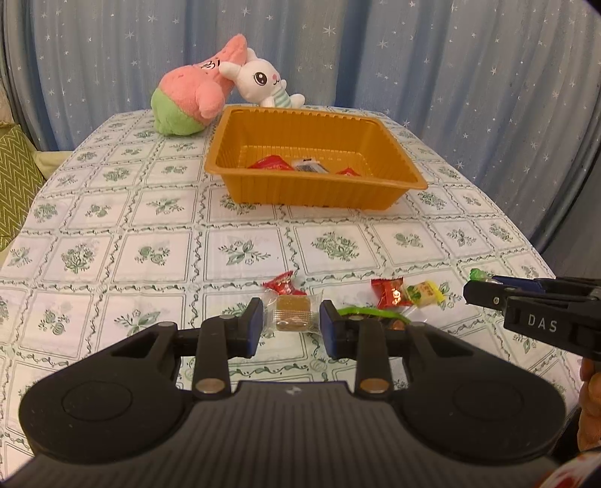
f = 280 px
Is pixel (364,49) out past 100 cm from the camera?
Nope

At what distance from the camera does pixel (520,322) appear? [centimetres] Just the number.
11.6

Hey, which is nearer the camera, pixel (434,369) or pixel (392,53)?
pixel (434,369)

